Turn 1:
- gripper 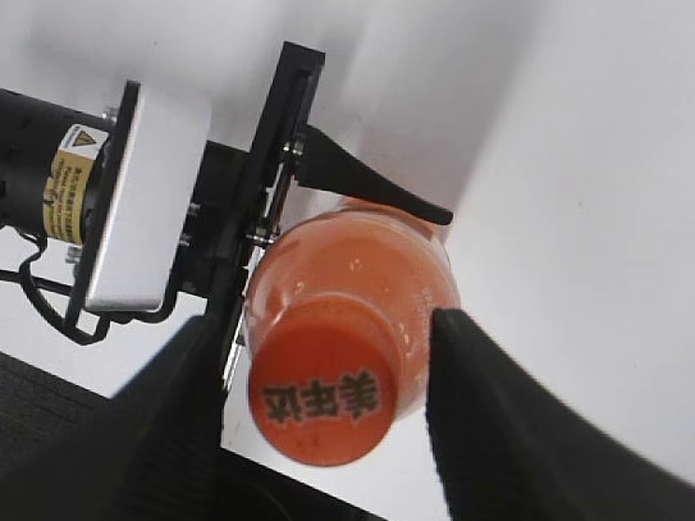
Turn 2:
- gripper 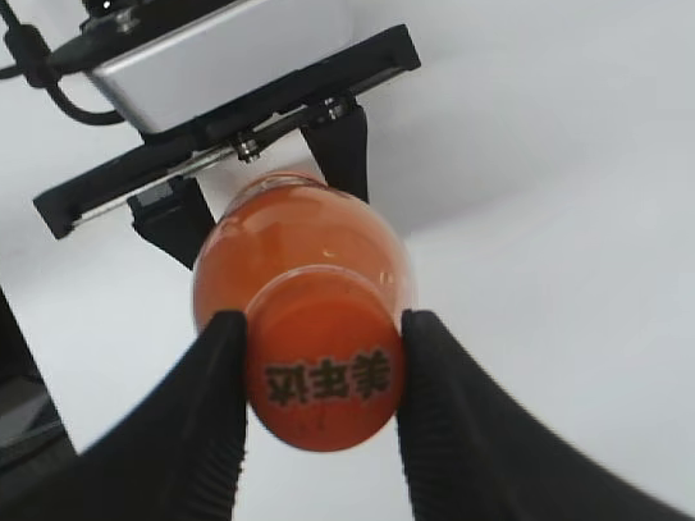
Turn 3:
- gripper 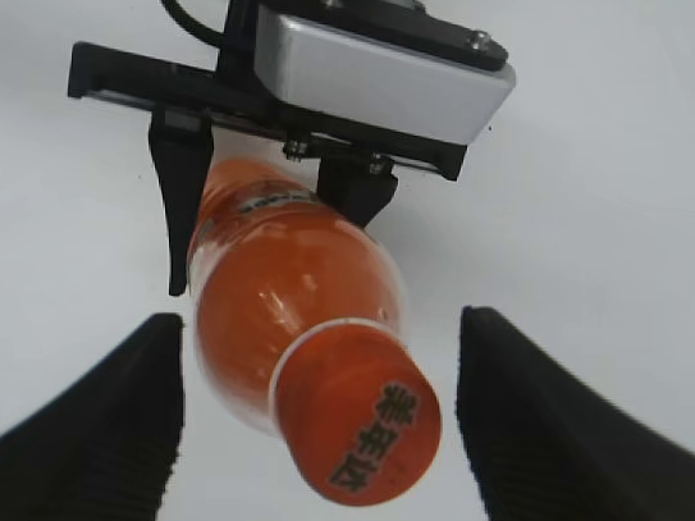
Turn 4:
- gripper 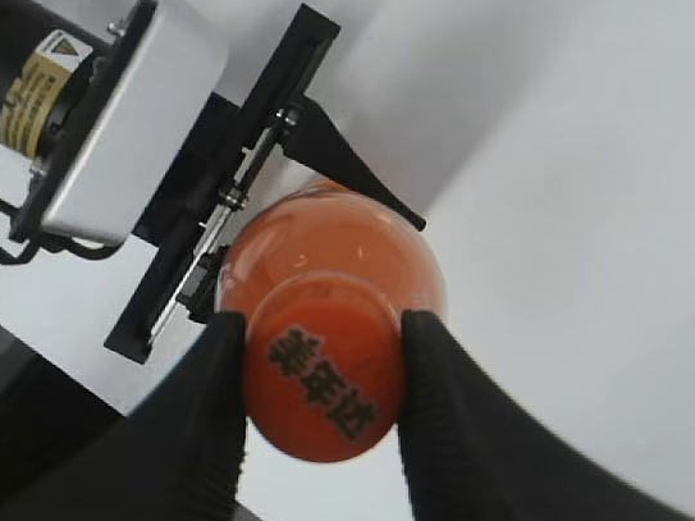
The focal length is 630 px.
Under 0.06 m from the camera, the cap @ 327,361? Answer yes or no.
No
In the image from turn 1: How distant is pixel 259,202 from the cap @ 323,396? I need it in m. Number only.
0.147
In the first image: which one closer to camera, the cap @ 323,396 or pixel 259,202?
cap @ 323,396
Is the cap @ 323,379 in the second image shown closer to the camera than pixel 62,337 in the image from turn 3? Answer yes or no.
Yes
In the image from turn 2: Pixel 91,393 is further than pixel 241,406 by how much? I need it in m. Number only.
0.239
